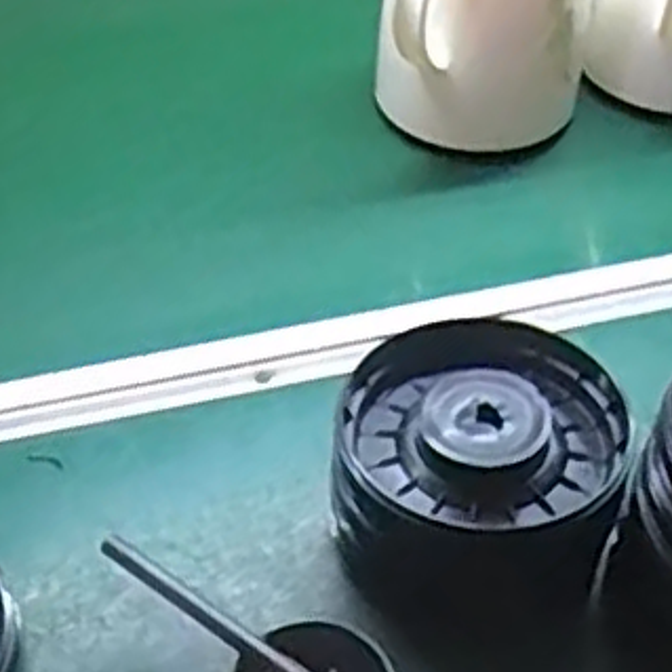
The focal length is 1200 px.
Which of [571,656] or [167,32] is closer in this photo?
[571,656]

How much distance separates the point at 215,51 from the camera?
909mm

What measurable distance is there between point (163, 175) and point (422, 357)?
282mm

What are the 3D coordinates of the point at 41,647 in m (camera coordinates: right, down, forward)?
(-0.144, 0.152, 0.582)

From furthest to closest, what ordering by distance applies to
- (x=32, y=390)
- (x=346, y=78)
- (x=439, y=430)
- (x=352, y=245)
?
1. (x=346, y=78)
2. (x=352, y=245)
3. (x=32, y=390)
4. (x=439, y=430)

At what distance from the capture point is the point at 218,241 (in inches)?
30.91

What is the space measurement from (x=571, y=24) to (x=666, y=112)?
0.093 metres

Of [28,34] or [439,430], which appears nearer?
[439,430]

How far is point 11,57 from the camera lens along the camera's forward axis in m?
0.855

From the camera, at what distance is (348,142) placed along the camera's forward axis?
854mm

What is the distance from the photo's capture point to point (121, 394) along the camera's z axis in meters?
0.691

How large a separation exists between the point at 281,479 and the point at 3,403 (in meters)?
0.165

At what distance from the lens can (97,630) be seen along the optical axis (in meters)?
0.600

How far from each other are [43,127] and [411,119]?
252 mm

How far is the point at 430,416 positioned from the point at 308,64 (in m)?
0.416

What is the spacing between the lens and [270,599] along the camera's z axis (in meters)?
0.607

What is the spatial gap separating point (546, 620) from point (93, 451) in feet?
0.865

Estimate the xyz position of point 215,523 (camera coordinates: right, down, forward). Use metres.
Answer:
(-0.065, 0.102, 0.648)

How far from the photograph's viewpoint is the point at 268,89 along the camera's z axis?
889 millimetres

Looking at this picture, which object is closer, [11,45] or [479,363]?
[479,363]

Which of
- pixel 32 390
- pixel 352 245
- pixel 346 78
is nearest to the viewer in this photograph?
pixel 32 390

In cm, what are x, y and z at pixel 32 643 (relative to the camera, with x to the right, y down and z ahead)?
(-14.8, 15.0, 58.2)

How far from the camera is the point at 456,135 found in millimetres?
820
